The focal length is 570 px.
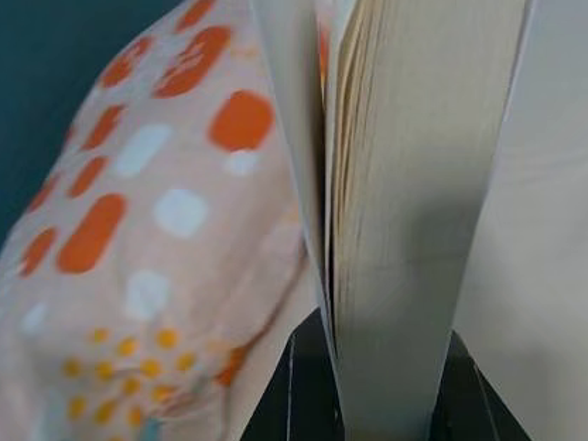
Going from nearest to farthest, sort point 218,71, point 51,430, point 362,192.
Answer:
point 362,192 < point 51,430 < point 218,71

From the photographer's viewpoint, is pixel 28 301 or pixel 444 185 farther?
pixel 28 301

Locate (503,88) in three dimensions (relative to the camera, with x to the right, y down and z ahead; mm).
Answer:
(23, -14, 63)

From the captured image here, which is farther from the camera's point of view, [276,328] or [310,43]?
[276,328]

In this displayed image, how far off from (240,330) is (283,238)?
0.079 metres

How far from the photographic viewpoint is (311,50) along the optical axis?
0.069m

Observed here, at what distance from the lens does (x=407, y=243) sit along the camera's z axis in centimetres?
6.5

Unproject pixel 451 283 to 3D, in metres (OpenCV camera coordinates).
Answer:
(0.018, 0.007, 0.067)

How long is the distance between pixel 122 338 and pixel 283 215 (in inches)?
5.93

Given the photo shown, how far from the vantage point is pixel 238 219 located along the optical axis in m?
0.442

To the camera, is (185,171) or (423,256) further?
(185,171)

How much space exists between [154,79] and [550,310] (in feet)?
1.296

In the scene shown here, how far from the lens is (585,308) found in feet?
1.027

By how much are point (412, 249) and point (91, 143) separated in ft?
1.737

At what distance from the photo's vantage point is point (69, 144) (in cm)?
60.5

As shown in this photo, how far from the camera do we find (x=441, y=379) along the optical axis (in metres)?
0.075

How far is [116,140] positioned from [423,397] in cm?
48.3

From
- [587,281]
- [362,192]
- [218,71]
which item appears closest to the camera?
[362,192]

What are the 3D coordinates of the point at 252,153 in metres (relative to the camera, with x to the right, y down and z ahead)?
(-0.032, -0.052, 0.458)

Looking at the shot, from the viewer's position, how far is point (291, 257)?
0.459 m

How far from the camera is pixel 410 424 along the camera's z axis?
0.240 ft

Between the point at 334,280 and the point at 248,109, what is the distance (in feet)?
1.385

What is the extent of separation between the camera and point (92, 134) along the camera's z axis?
56.3cm
